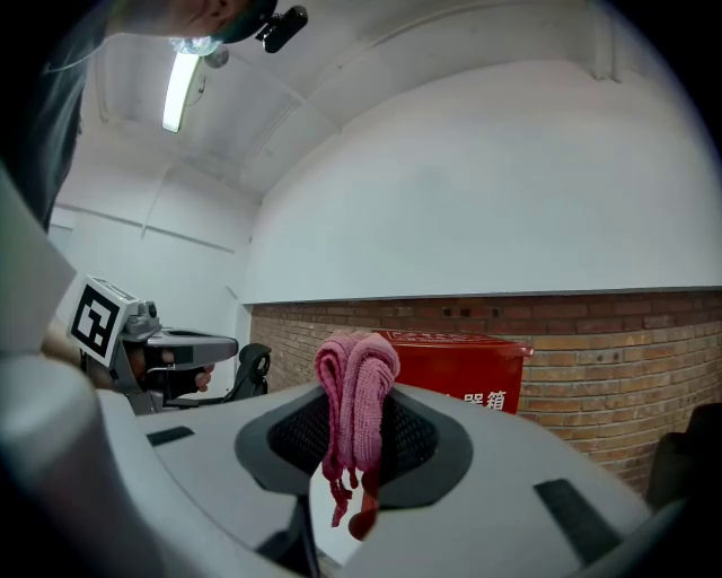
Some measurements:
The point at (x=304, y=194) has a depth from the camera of 1.4 metres.
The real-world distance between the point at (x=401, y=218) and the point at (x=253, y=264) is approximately 2.0 metres.
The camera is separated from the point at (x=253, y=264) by 2.0 metres.
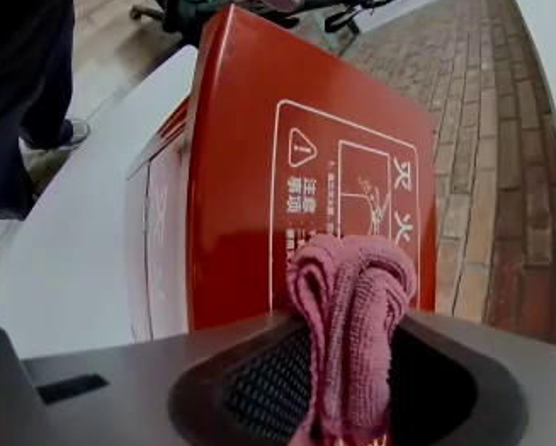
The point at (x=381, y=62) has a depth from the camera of 1.2 metres.
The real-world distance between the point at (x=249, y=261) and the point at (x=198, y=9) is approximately 1.1 metres.
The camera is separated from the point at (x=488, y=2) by 0.8 metres.
